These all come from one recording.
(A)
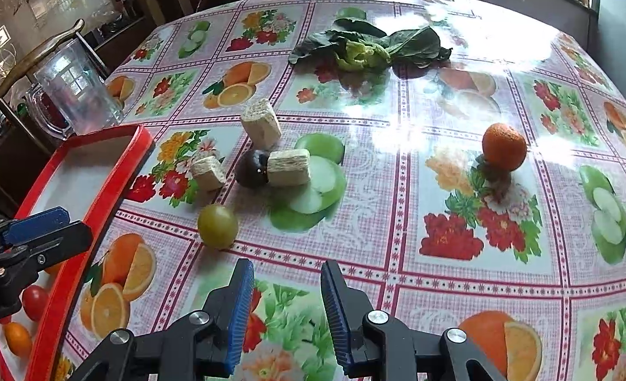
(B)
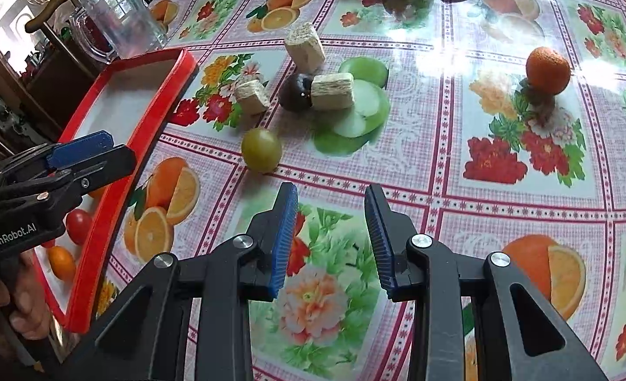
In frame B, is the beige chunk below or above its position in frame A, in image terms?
Above.

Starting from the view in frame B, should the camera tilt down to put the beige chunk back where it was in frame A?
No.

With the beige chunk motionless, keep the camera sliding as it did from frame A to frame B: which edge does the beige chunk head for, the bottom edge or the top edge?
The top edge.

